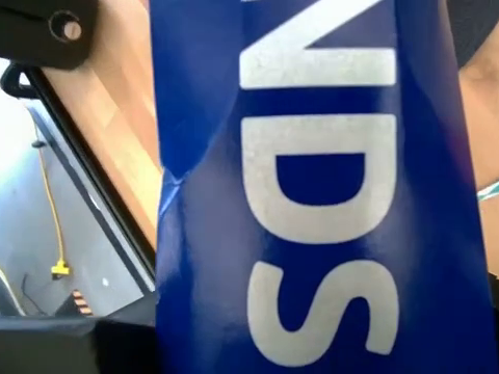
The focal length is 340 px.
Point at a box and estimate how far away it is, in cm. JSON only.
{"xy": [318, 187], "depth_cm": 5.4}
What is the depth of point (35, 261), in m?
2.267
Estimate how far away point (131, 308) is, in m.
0.062
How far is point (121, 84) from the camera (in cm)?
50.1
